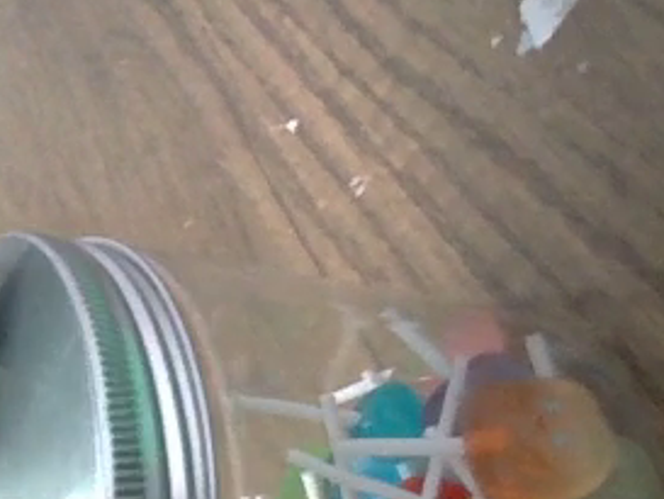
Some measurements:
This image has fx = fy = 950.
Question: Under 300 mm from the camera, point (409, 473)? Answer yes or no.
Answer: Yes

Question: Need the farther of point (103, 407) and point (220, 91) from the camera. Tell me briefly.
Answer: Point (220, 91), I'd say.

Question: Depth reading at point (582, 315)? No need to be exact. Tell me briefly.
Answer: Close to 173 mm.

Question: What distance separates point (492, 169) from the camera? No need to be exact. Answer in a sentence.
Answer: It's roughly 195 mm from the lens.

Question: Point (492, 169) and point (619, 327): distance? No need to be exact. Tell me briefly.
Answer: Looks like 44 mm.

Question: Tell me the distance from the viewpoint to point (631, 135). No need to be exact. Answer in a sentence.
Answer: Point (631, 135) sits about 171 mm away.

Question: Between point (409, 473) and point (631, 135), what's the distance? No need to be exact. Tell me briefly.
Answer: Estimated: 81 mm.

Question: distance camera point (619, 327)
No need to be exact. Answer in a sentence.
Answer: It's 167 mm away.

